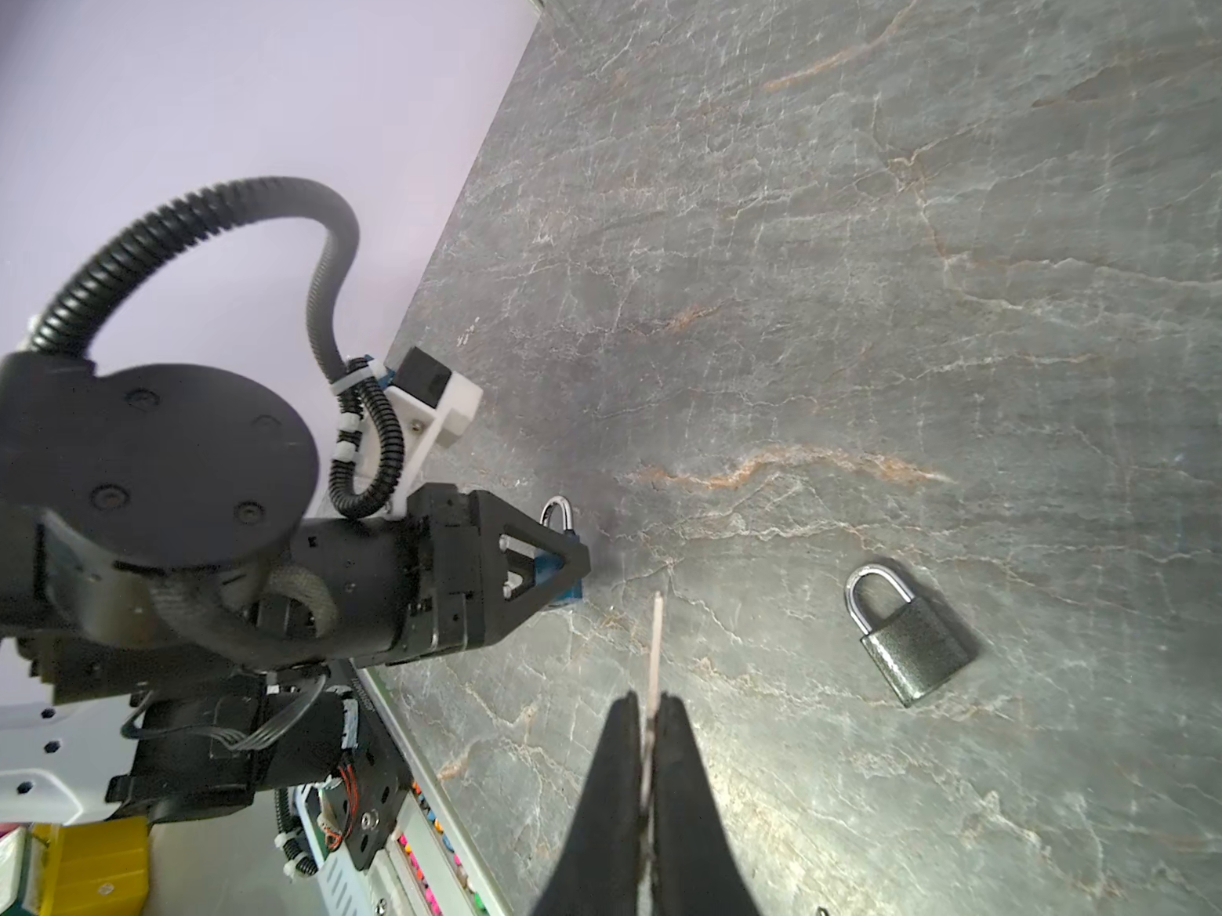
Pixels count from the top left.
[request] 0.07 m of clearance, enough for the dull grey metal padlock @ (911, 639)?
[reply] yes
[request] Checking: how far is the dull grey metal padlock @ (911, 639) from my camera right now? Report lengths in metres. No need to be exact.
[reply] 0.21 m
